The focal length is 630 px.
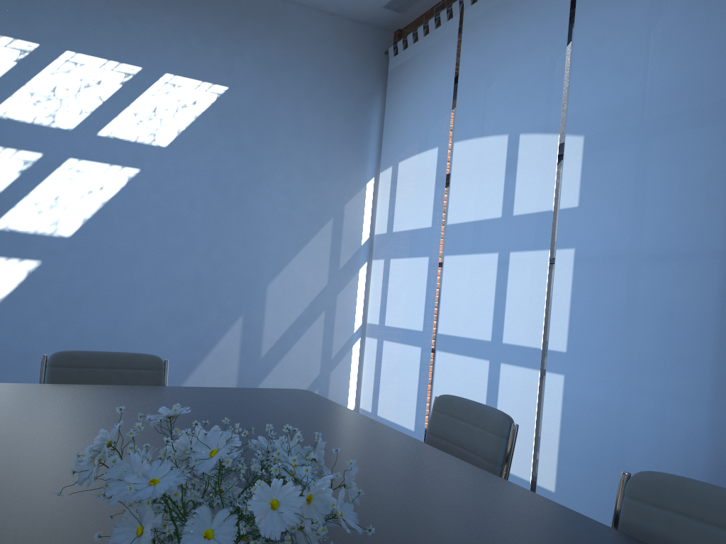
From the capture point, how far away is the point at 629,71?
347 cm

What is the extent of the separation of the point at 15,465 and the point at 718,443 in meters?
2.79

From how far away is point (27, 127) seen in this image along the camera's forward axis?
4941mm

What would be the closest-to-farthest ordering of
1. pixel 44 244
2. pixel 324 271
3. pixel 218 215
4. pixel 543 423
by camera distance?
pixel 543 423, pixel 44 244, pixel 218 215, pixel 324 271

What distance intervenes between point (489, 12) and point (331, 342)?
126 inches

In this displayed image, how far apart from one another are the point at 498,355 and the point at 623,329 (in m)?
1.06

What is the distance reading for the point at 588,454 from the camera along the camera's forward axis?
351 cm

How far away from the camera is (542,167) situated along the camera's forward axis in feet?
13.3

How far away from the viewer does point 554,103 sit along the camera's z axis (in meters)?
3.99

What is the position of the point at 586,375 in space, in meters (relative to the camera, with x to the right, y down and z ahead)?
(1.27, 0.44, 3.57)

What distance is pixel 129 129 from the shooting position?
5.26 m

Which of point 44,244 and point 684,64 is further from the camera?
point 44,244

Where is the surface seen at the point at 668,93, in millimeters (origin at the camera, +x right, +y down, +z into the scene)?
(1569, -1049, 3229)

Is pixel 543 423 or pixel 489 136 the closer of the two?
pixel 543 423

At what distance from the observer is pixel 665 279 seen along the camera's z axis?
315cm

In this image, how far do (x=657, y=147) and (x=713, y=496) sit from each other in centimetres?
239

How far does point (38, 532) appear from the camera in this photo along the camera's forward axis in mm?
1085

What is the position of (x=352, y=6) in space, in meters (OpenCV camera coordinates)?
(-0.10, -2.70, 5.85)

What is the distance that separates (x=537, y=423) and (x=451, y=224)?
1.65 meters

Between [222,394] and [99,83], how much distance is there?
3.62 m

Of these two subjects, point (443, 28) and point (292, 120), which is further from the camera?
point (292, 120)

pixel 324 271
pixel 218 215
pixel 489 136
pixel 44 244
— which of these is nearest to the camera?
pixel 489 136

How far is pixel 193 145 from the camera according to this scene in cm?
549
